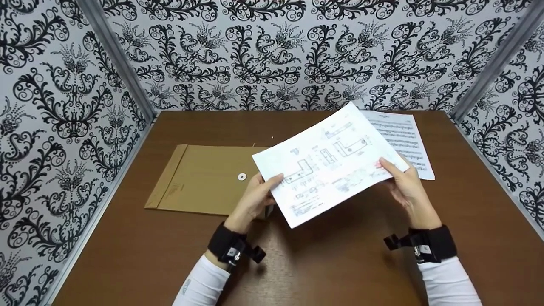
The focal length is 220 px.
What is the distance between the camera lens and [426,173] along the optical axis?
2.124ft

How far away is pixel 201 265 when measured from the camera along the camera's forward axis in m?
0.418

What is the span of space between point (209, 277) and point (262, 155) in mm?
280

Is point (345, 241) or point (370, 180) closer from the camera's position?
point (370, 180)

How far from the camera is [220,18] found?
620 mm

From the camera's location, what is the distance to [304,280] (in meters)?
0.475

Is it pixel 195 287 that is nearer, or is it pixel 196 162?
pixel 195 287

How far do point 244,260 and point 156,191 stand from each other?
32.3cm

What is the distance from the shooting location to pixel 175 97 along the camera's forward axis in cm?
85.0

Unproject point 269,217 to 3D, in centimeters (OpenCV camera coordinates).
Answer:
(-0.4, 17.3, 57.9)

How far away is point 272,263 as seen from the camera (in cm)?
50.2

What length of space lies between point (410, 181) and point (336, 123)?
0.212 meters

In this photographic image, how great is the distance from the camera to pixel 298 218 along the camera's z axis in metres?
0.443

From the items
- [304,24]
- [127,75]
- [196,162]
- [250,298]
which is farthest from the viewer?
[127,75]

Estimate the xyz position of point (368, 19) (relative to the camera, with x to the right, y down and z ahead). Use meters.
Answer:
(0.266, -0.357, 0.605)

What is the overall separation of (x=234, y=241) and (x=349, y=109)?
0.416m

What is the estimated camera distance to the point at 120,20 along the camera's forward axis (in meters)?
0.654

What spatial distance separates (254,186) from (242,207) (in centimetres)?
5.6

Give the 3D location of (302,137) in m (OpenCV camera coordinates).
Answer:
(0.082, -0.035, 0.575)

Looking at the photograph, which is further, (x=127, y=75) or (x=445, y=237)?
(x=127, y=75)

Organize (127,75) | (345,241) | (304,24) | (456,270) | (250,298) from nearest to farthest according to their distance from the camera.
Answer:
(456,270)
(250,298)
(345,241)
(304,24)
(127,75)

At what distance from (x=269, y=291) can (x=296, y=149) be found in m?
0.320

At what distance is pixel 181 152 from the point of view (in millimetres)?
730
